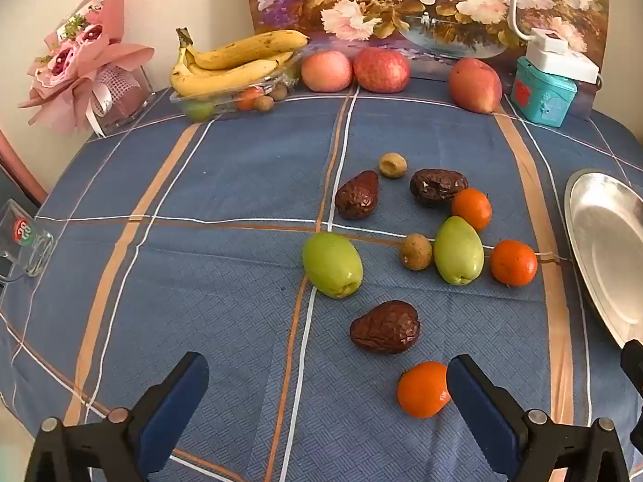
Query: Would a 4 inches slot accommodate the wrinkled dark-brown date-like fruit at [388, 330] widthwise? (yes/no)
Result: Yes.
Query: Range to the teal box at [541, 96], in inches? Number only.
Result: 9.5
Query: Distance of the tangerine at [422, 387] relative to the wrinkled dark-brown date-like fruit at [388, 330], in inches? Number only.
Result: 1.6
